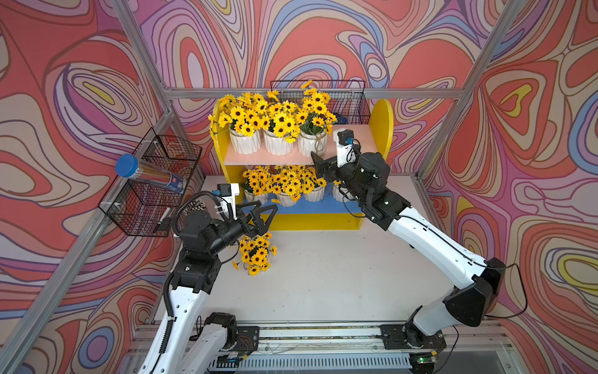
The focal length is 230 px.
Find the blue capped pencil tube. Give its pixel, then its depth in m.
(149, 173), 0.674 m
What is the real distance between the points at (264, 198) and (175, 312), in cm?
52.1
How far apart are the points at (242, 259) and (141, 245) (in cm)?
36.4
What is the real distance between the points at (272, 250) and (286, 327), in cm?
26.4
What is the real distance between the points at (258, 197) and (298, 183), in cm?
17.7
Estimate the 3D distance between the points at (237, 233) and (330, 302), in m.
0.470
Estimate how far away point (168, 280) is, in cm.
48.0
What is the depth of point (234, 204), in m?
0.559
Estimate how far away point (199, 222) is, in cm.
48.1
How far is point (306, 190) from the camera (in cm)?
85.1
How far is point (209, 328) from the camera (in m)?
0.621
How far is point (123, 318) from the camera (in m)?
0.712
